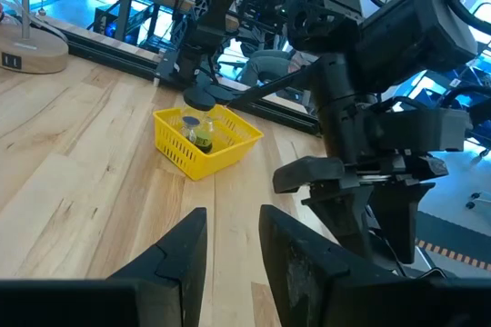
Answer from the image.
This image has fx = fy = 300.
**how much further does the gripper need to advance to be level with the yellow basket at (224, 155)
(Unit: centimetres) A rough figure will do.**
30

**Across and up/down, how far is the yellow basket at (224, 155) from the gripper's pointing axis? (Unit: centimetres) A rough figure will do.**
1 to the right; 7 down

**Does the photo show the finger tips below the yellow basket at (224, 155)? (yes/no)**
Yes.

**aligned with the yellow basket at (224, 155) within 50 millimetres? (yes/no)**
No.

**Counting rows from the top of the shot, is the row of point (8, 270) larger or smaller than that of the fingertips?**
Larger.

